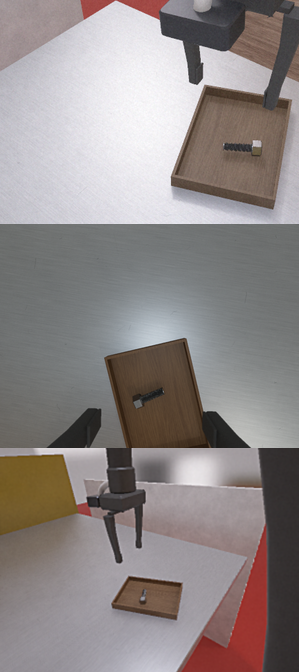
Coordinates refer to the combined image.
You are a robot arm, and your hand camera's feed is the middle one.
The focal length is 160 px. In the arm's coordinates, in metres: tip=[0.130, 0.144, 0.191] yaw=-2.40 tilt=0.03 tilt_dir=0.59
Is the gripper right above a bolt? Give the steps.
Bolt: at (146, 397)
Going straight down, the gripper lands at: (154, 371)
Offset right in the picture ≈ -0.010 m
Offset up in the picture ≈ -0.035 m
Picture right, in the arm's axes = (cos(yaw), sin(yaw)) = (cos(-2.40), sin(-2.40)) = (-0.737, -0.675)
Picture up, in the arm's axes = (-sin(yaw), cos(yaw)) = (0.675, -0.737)
Move = offset right * picture right + offset up * picture up = -0.010 * (-0.737, -0.675) + (-0.035) * (0.675, -0.737) = (-0.016, 0.033) m
New position = tip + move = (0.130, 0.144) + (-0.016, 0.033) = (0.114, 0.177) m
Distance to move = sqrt((-0.016)^2 + 0.033^2) = 0.037 m
Lined up (within 0.02 m)? 0.037 >= 0.02, so no
